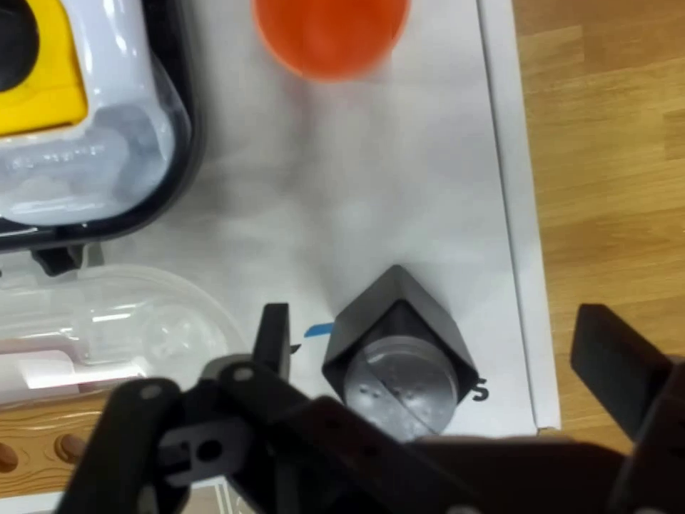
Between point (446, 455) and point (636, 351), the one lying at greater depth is point (636, 351).
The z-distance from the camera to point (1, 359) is 21 centimetres.
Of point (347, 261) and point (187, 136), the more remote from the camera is point (347, 261).
